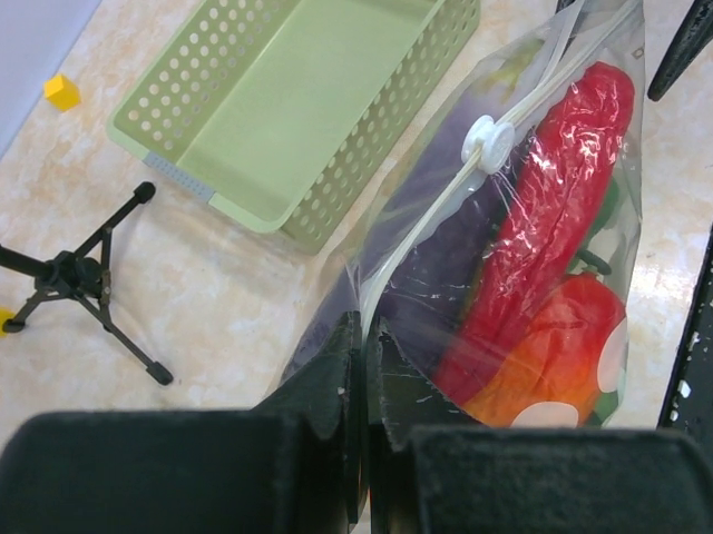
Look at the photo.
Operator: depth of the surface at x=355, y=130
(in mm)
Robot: 349
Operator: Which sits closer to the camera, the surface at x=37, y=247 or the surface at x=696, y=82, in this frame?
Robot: surface at x=696, y=82
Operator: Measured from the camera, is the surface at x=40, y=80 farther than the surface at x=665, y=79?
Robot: Yes
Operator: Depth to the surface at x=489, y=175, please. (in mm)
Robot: 151
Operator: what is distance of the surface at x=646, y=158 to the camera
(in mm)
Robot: 357
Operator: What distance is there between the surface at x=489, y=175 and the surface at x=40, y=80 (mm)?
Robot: 661
